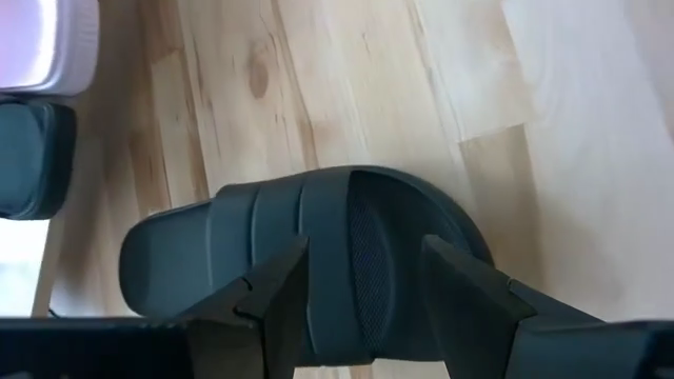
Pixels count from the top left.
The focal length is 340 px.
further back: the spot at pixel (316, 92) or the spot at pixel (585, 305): the spot at pixel (316, 92)
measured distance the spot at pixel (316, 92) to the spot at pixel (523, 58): 0.126 metres
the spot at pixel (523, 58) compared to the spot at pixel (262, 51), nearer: the spot at pixel (523, 58)
